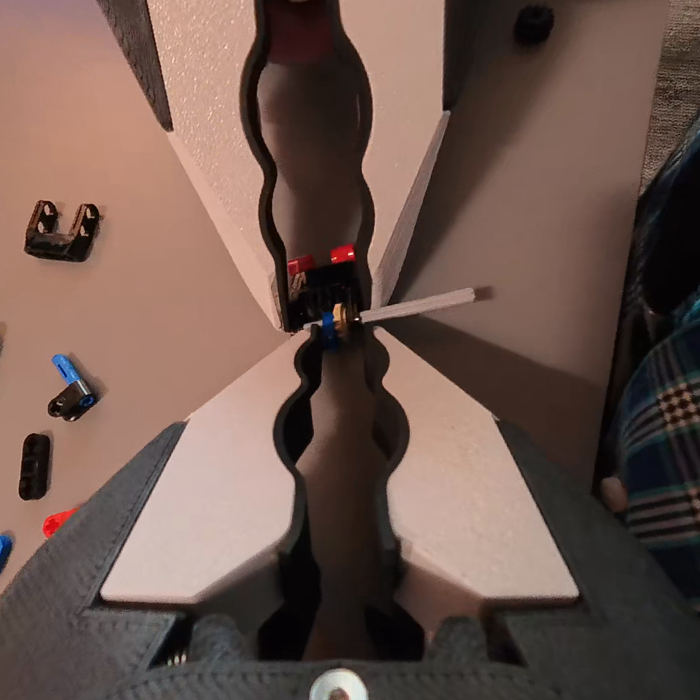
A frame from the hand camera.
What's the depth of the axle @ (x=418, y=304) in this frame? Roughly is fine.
14 centimeters
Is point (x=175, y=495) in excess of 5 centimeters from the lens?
yes
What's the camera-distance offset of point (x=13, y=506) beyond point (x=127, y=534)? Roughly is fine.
9 centimeters
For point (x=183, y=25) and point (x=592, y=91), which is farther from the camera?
point (x=592, y=91)
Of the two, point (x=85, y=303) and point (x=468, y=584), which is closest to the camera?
point (x=468, y=584)
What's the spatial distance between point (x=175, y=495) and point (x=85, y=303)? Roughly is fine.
13 centimeters
